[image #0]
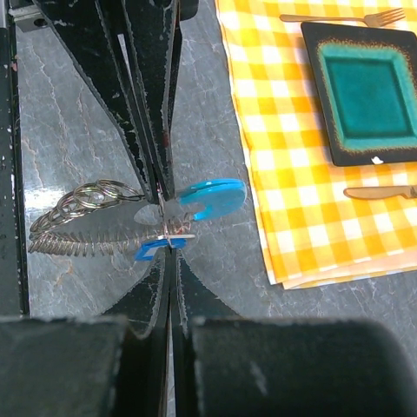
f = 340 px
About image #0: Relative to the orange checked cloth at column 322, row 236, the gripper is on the left.
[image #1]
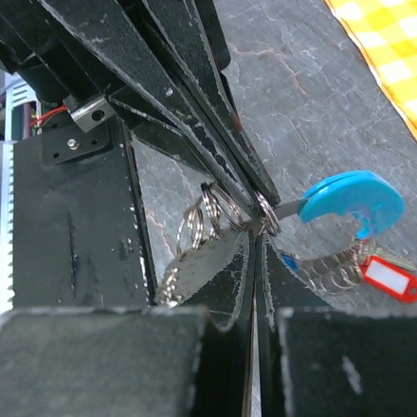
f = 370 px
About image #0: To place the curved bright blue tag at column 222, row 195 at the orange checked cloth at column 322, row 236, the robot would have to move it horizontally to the right in the image.
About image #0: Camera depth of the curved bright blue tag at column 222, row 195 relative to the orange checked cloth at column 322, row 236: closer.
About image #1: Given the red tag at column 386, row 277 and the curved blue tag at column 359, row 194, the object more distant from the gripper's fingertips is the red tag.
